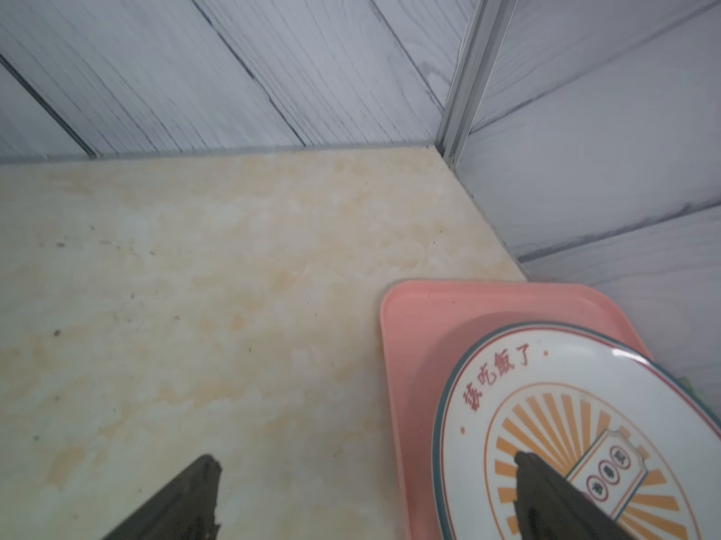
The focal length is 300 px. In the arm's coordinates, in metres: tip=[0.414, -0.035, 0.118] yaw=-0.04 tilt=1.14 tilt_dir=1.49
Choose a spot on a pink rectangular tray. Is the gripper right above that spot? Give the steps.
Pink rectangular tray: pixel (437, 316)
Spot straight below the gripper: (352, 498)
Error right in the image: about 0.061 m
Error up in the image: about 0.115 m
Image right, in the arm's axes = (cos(yaw), sin(yaw)) = (cos(-0.04), sin(-0.04)) = (0.999, -0.040)
Image up, in the arm's axes = (-sin(yaw), cos(yaw)) = (0.040, 0.999)
Move = error right * image right + error up * image up = 0.061 * (0.999, -0.040) + 0.115 * (0.040, 0.999) = (0.066, 0.112) m
Target = tip + move = (0.414, -0.035) + (0.066, 0.112) = (0.480, 0.077) m
Length of the move = sqrt(0.066^2 + 0.112^2) = 0.130 m
Lined up (within 0.02 m)? 0.130 >= 0.02, so no
